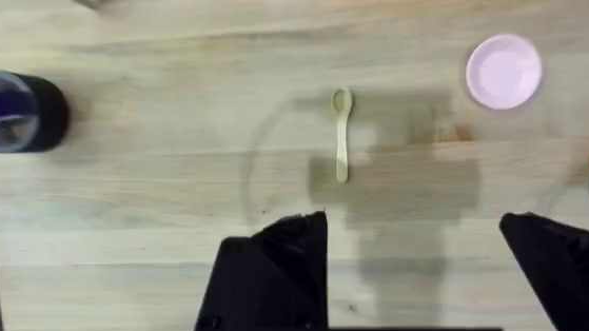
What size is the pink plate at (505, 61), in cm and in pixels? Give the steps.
Actual size ≈ 7.9 cm
Opposite edges: (467, 72), (542, 72)
Apparent size = 542 − 467 = 75 px
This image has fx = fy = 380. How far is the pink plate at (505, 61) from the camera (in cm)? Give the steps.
Distance = focal length × actual size / apparent size = 380 × 7.9 / 75 = 40.0 cm
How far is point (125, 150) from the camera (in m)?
0.477
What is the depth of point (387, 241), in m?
0.464
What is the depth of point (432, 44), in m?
0.432
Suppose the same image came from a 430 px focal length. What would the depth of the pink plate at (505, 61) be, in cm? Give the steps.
Distance = focal length × actual size / apparent size = 430 × 7.9 / 75 = 45.3 cm
